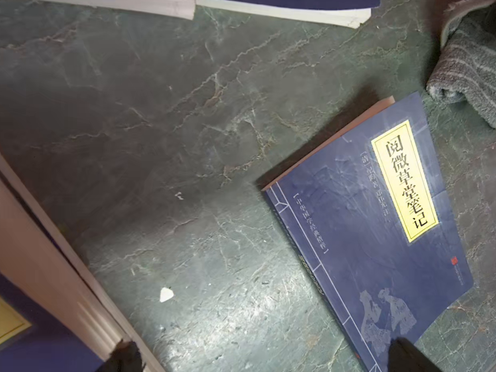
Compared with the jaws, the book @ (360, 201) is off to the right.
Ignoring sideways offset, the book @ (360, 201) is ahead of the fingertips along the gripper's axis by 12.7 cm.
